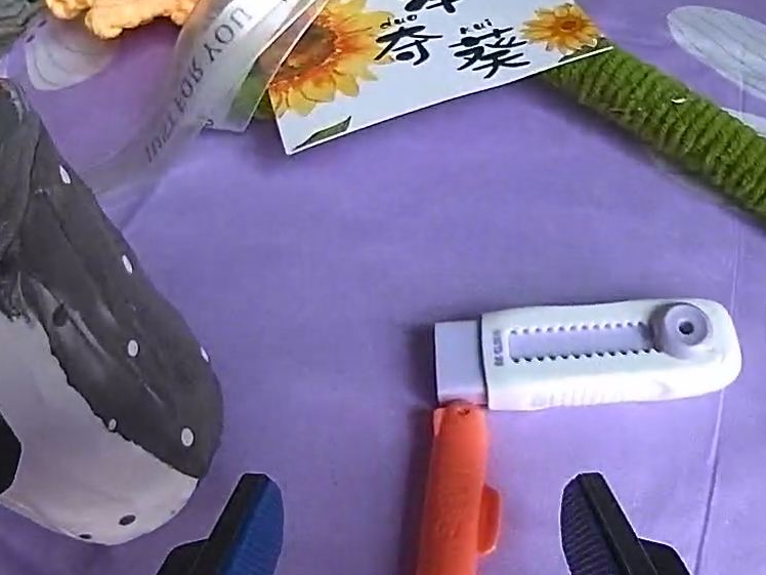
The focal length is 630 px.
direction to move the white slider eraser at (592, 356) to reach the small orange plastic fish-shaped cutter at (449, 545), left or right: left
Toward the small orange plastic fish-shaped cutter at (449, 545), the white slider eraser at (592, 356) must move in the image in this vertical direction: down.
